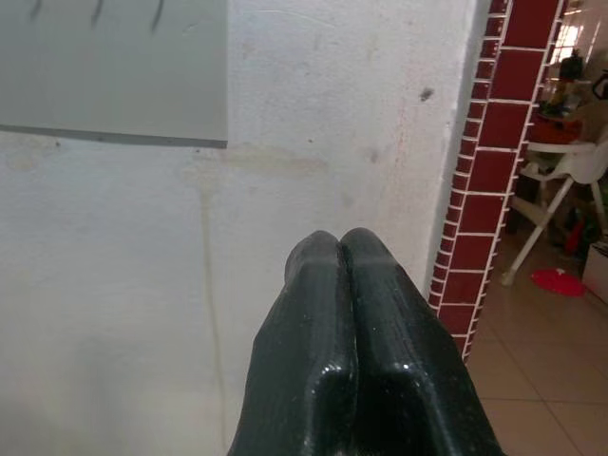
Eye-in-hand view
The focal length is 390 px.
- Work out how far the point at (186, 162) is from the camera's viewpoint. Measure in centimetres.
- I'd estimate 43.7 cm.
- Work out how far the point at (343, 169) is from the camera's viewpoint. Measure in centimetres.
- I'd estimate 44.2 cm.
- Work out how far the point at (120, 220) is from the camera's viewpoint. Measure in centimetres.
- I'd estimate 46.2 cm.
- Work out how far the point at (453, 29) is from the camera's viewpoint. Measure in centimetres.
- I'd estimate 39.1 cm.
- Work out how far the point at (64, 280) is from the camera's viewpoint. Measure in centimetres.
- I'd estimate 49.3 cm.
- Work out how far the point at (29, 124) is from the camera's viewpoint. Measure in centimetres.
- I'd estimate 41.9 cm.
